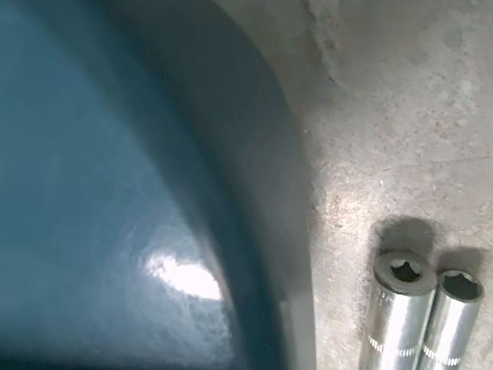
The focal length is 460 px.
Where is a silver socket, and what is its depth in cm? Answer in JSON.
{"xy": [404, 274], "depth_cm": 14.7}
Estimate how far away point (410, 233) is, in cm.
15.1
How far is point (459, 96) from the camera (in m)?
0.127
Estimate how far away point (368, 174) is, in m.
0.141
